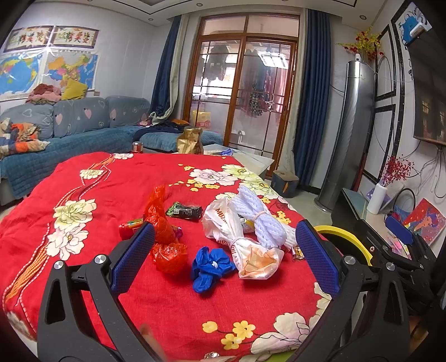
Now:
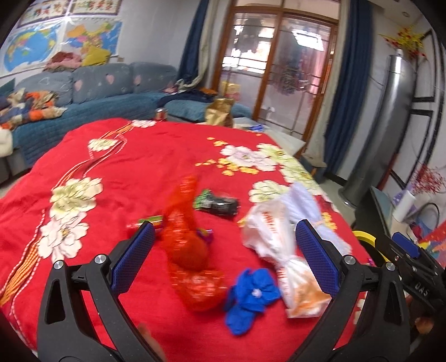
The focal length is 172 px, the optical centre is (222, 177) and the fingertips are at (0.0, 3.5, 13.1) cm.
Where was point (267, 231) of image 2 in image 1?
[218, 220]
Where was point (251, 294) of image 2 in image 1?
[209, 264]
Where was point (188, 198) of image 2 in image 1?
[160, 197]
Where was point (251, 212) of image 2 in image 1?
[206, 210]
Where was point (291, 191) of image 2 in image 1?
[240, 194]
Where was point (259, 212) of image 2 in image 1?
[213, 209]
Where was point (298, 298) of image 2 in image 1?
[246, 265]
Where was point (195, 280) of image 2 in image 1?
[166, 250]
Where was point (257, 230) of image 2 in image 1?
[211, 221]
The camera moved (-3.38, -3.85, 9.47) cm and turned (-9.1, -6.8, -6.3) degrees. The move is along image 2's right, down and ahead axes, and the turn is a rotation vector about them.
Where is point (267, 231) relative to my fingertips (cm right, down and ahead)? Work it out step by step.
Same point in image 1: (218, 220)
Lens distortion: small
With the camera's turn undone = (218, 220) rotated by (9.1, 6.8, 6.3) degrees = (235, 192)
Parallax in y = 192 − 231 = -39 px
Pixels from centre = 192 − 177 = 15 px
Depth = (focal length × move down − pixels from centre × move ahead) ÷ parallax = (172 × (-3.85) − 15 × 9.47) ÷ (-39) = (-662.2 − 142.05) ÷ (-39) = -804.25 ÷ (-39) = 20.6 cm
Right of the camera ≈ 5.7 cm
Down from the camera ≈ 6.9 cm
From the fingertips = (right, down, depth) − fingertips = (5.7, 6.9, 20.6) − (0.0, 3.5, 13.1) = (5.7, 3.4, 7.5) cm
Between the fingers? no
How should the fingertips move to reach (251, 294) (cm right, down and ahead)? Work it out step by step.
Same point in image 1: (209, 264)
Lens distortion: too large to triangulate
Estimated depth ≈ 15.1 cm
Right of the camera ≈ 3.1 cm
Down from the camera ≈ 12.6 cm
From the fingertips = (right, down, depth) − fingertips = (3.1, 12.6, 15.1) − (0.0, 3.5, 13.1) = (3.1, 9.1, 2.0) cm
Between the fingers? no
